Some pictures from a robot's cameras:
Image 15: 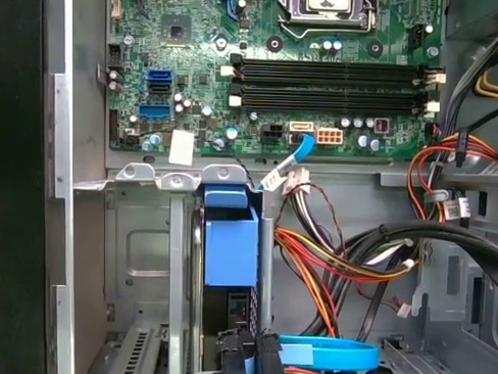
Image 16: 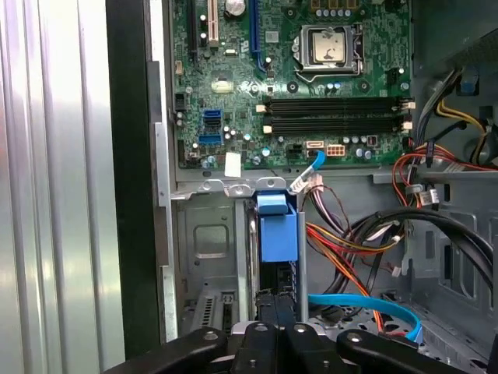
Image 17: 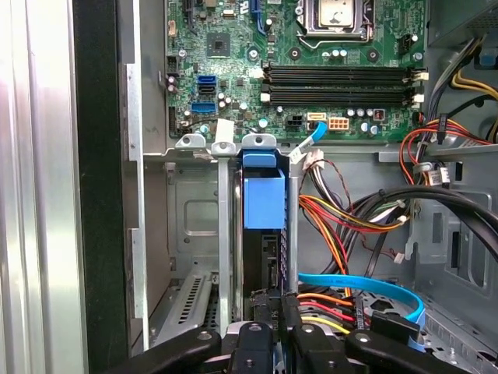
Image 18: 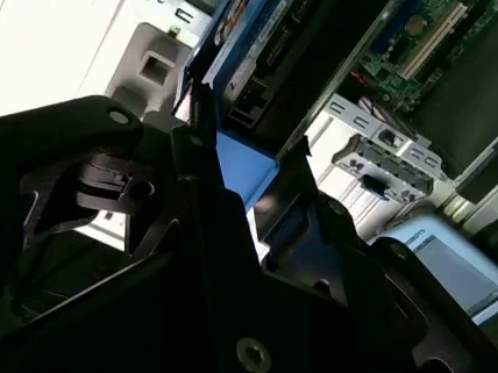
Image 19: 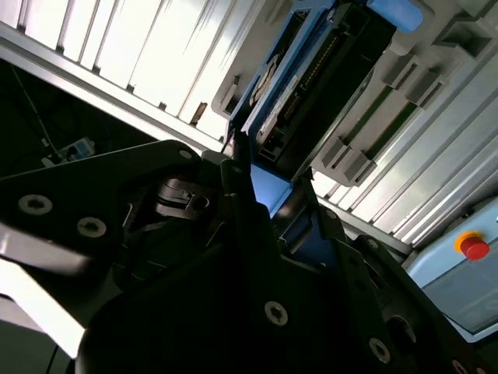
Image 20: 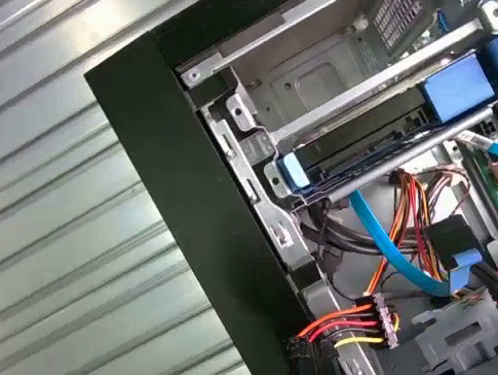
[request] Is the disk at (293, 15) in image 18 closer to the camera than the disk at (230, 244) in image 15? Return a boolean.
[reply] True
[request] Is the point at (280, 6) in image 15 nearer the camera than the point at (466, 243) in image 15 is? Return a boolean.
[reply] False
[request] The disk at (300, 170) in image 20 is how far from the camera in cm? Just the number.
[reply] 17.5
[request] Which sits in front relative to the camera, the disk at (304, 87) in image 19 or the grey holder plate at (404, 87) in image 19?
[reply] disk
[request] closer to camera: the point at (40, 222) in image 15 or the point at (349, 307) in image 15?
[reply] point at (40, 222) in image 15
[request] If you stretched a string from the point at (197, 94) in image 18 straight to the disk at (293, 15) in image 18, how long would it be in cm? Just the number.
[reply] 3.7
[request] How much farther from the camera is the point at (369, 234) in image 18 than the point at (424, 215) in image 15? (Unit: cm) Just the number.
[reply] 31.2
